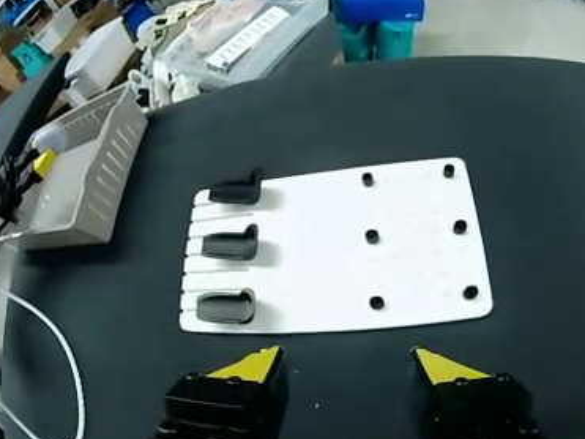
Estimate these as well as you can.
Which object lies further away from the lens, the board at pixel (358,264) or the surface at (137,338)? The surface at (137,338).
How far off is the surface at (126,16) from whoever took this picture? Approx. 242.4 centimetres.
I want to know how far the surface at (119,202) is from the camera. Approx. 44.1 centimetres.
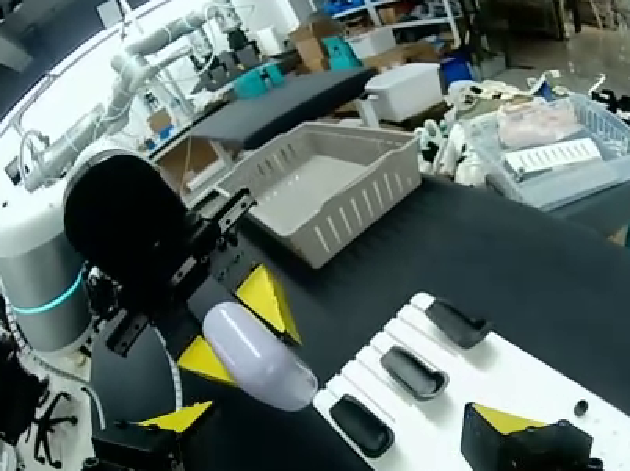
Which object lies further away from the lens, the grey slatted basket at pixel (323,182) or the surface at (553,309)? The grey slatted basket at pixel (323,182).
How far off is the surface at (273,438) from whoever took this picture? Approx. 27.7 centimetres.
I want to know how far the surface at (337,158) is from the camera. Approx. 67.3 centimetres.
